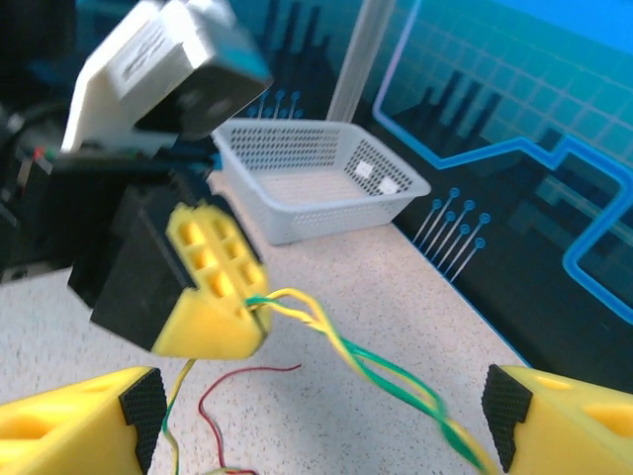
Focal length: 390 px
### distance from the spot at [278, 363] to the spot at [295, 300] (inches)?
About 4.2 inches, straight-line.

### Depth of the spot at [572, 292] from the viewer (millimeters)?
That's 545 millimeters.

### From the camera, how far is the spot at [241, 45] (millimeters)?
It's about 138 millimeters away.

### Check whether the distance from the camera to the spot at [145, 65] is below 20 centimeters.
yes

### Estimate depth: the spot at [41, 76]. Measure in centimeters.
Looks like 17.1 centimeters.

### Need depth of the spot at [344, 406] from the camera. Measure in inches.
Its depth is about 17.5 inches.

